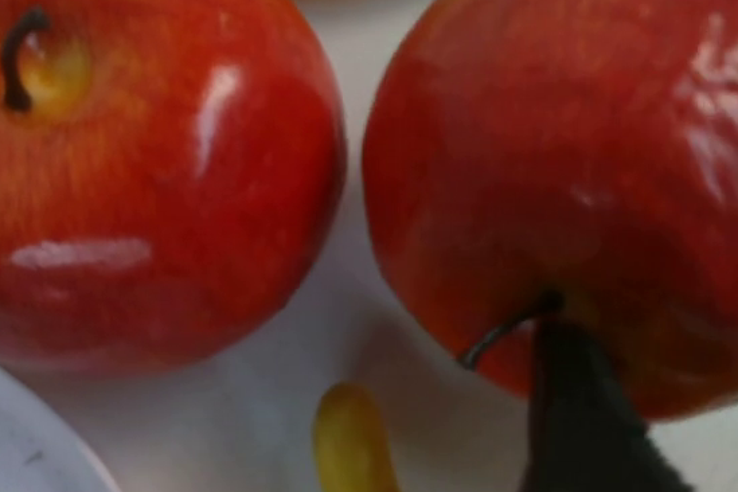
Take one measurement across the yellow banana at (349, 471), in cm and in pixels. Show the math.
Real size ≈ 1.4 cm
Edges: (322, 484), (389, 452)
Size in the image = √((389 − 322)² + (484 − 452)²) = 74 px
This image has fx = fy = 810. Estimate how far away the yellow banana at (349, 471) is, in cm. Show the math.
Distance = focal length × real size ÷ size in the image = 810 × 1.4 ÷ 74 = 15.3 cm
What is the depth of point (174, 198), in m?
0.114
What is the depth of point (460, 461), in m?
0.169
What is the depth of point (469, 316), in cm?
11.6
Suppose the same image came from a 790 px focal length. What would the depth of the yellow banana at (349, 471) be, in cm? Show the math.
Distance = focal length × real size ÷ size in the image = 790 × 1.4 ÷ 74 = 14.9 cm
